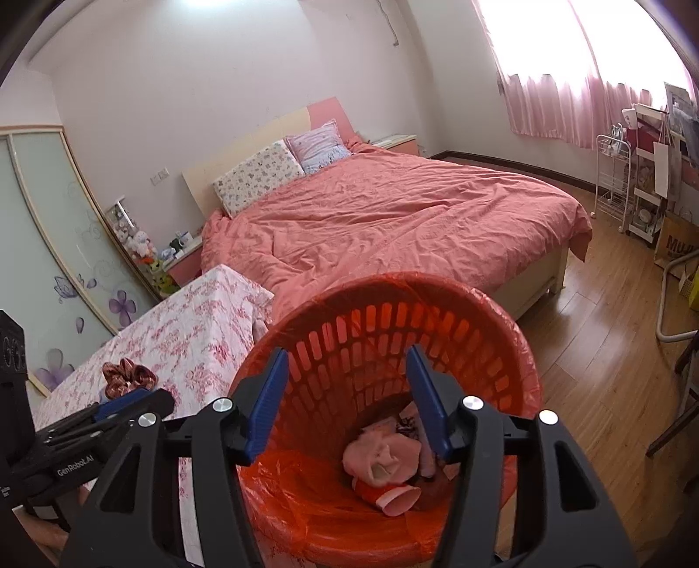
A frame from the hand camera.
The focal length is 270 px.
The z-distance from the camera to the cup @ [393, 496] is 0.264 meters.
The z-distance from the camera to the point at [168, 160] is 1.722 meters.
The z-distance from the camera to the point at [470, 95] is 1.927 meters.
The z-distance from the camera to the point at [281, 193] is 1.801 meters.
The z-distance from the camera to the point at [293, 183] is 1.902 meters.
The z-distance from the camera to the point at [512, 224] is 0.669 meters.
